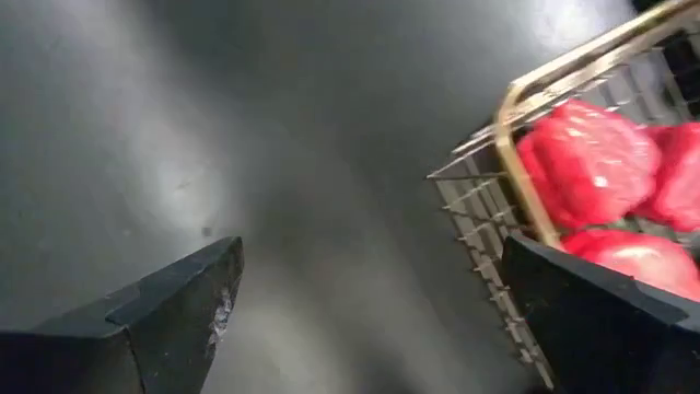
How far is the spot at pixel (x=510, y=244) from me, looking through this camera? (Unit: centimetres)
About 11 cm.
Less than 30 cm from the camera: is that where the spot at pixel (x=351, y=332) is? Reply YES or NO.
YES.
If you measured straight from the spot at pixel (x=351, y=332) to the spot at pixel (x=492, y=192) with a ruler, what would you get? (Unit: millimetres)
About 144 mm.
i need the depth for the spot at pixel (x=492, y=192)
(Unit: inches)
About 11 in.
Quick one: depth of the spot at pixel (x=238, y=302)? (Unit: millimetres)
About 230 mm.
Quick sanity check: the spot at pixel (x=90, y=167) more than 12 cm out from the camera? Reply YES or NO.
YES.
